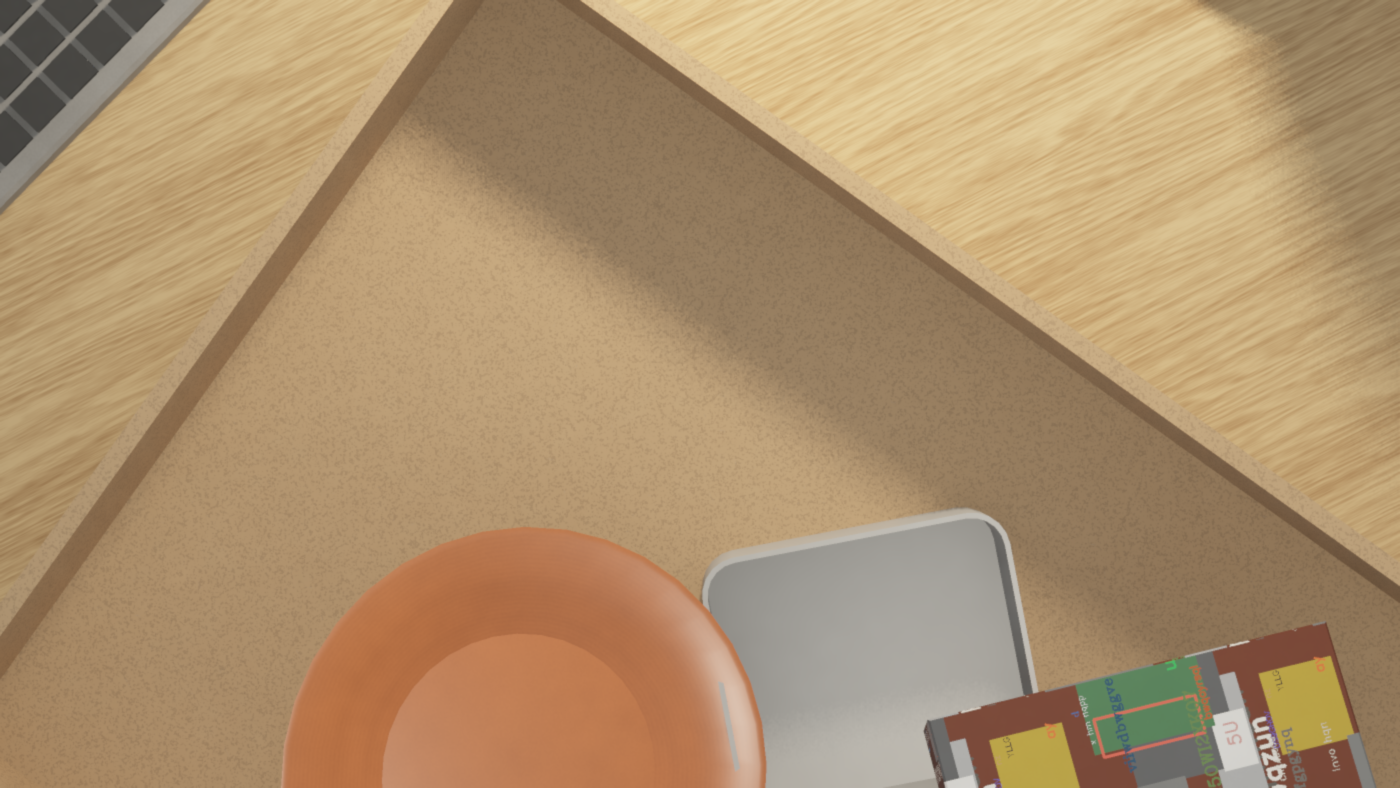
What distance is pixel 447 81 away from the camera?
117.4 centimetres

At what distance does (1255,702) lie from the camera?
1.09m

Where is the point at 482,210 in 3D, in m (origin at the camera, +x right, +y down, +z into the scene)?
(-0.089, -0.075, 1.175)

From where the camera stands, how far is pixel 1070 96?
1.18 meters

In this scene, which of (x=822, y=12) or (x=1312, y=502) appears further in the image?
(x=822, y=12)

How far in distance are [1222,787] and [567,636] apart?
0.26 metres

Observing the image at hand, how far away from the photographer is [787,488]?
3.857 ft

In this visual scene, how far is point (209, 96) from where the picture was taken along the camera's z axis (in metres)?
1.18

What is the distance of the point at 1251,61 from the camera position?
1.18 meters

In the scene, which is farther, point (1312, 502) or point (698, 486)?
point (698, 486)

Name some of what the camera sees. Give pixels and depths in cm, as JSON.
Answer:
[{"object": "tray", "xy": [871, 642], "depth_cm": 117.3}]

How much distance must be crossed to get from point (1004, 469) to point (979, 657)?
7.8 centimetres

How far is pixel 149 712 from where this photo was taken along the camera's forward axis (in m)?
1.18

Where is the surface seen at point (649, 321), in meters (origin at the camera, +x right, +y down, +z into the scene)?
(-0.021, -0.030, 1.175)

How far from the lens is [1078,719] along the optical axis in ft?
3.59

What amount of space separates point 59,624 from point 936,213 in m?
0.40

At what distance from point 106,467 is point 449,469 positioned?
0.475ft
